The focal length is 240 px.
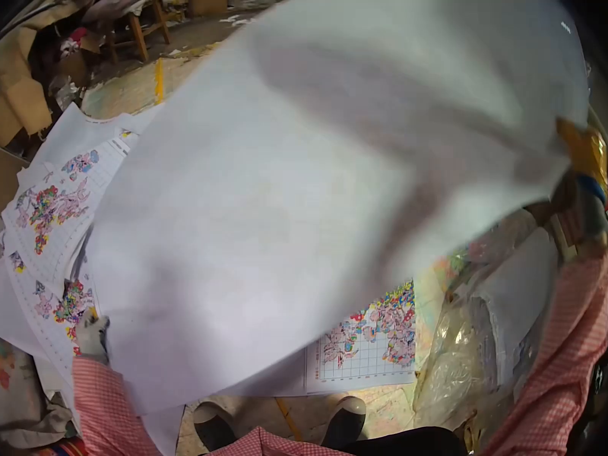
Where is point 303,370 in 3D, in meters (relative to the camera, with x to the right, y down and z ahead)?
(0.004, 0.338, 0.484)

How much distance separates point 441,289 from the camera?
61.6 centimetres

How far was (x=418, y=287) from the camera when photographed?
0.615 metres

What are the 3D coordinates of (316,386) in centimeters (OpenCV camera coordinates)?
(3.8, 37.9, 46.9)

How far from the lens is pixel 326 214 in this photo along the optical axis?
1.261 ft

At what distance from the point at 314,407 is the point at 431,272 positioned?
498mm

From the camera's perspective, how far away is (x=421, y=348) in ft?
1.801

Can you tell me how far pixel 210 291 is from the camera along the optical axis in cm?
41.1

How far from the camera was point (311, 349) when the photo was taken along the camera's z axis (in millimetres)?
505

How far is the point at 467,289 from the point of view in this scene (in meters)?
0.557

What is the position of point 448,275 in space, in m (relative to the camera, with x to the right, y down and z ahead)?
(0.468, 0.148, 0.641)

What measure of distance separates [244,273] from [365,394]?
0.445 metres

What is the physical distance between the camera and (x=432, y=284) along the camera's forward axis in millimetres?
620

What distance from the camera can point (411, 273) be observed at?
17.98 inches
